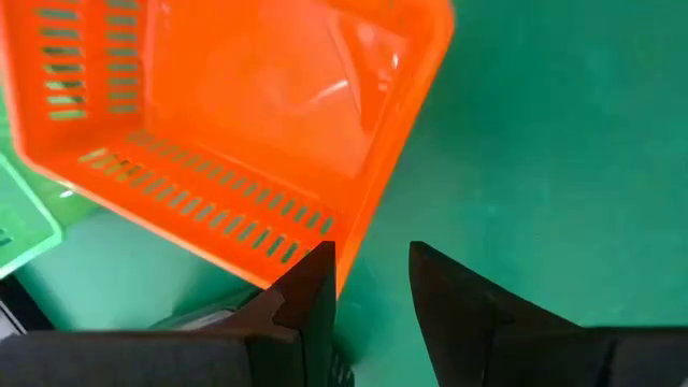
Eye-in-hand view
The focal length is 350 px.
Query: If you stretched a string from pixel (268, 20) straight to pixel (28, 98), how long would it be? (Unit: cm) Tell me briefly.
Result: Straight-line distance, pixel (268, 20) to pixel (28, 98): 10.6 cm.
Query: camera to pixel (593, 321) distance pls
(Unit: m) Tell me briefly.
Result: The z-distance from the camera to pixel (593, 321) is 0.162 m.
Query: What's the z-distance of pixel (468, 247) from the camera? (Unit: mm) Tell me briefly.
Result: In this image, the depth of pixel (468, 247) is roughly 167 mm.
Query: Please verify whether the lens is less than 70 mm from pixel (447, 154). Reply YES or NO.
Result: NO.
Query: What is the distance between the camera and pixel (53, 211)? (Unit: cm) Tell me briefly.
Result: Measured from the camera, pixel (53, 211) is 17.2 cm away.
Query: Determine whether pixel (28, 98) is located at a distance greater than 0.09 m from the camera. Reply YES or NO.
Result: YES.
